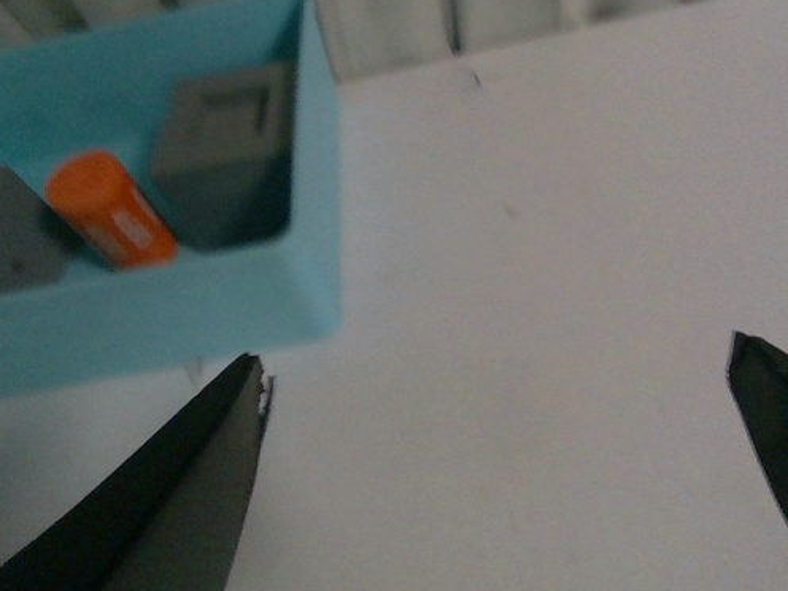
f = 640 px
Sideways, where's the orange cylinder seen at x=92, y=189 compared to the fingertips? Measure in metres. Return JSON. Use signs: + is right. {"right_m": -0.199}
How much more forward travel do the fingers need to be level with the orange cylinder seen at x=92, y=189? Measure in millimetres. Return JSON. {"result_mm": 248}
